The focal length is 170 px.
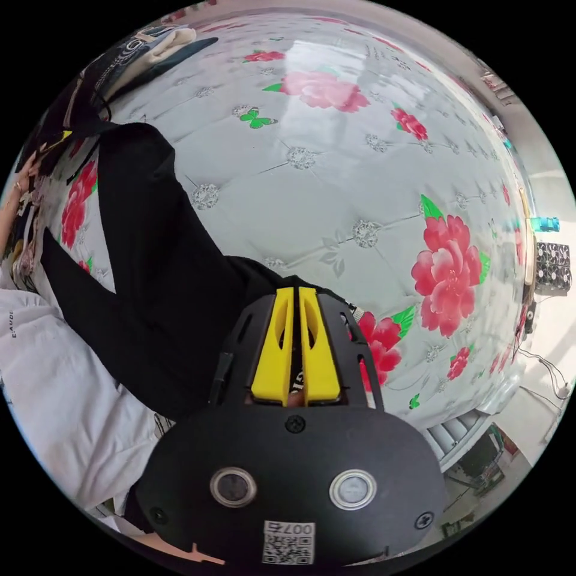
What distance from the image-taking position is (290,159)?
17.3 cm

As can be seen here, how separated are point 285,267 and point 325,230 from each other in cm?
6.6

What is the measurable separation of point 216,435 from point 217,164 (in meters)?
0.26

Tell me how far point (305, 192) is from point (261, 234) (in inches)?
2.94

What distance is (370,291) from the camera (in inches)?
8.03

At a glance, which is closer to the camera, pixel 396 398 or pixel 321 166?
pixel 321 166

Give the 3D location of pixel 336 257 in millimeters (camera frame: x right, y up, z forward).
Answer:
(58, 43, 196)

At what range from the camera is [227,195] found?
17.6cm

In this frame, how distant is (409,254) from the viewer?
19.9 centimetres

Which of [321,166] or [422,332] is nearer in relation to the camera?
[321,166]

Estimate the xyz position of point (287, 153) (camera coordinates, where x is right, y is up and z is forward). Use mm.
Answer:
(-2, 177, 171)

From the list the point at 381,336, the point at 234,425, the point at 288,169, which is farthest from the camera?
the point at 381,336

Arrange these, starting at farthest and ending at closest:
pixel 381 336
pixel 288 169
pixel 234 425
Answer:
pixel 381 336, pixel 288 169, pixel 234 425

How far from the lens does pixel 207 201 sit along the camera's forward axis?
0.18 metres

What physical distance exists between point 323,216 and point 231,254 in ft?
0.39

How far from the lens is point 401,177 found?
0.18m

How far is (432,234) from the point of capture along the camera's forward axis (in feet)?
0.64

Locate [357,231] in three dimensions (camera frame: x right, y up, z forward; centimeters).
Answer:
(8.7, 7.7, 19.2)

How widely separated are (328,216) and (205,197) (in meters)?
0.15

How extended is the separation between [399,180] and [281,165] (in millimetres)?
172

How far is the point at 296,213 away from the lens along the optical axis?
185 mm

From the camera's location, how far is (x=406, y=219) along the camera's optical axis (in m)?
0.19
